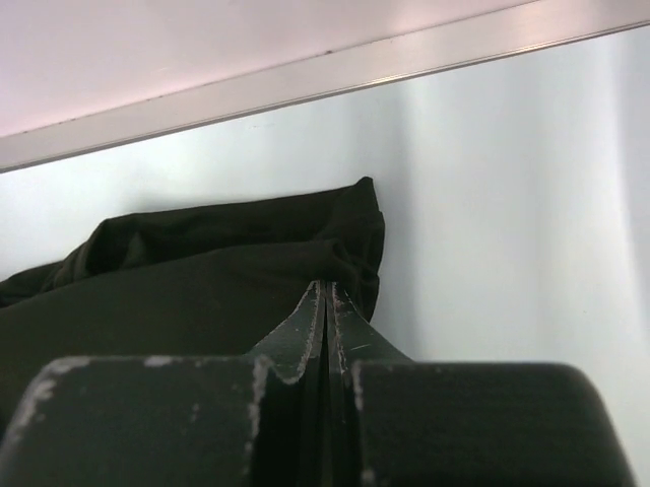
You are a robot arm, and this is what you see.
How far off is the spot at <485, 140> from whoever took this picture?
Answer:
Roughly 17 cm from the viewpoint.
Which of the two, the spot at <18, 265> or the spot at <618, 152>, is further from the camera?
Answer:
the spot at <18, 265>
How much distance lies between the spot at <618, 152> and the spot at <125, 81>, point to point?
Answer:
Roughly 24 cm in a straight line.
The spot at <192, 282> and the spot at <125, 81>: which one is nearer to the camera?
Answer:
The spot at <192, 282>, I think.
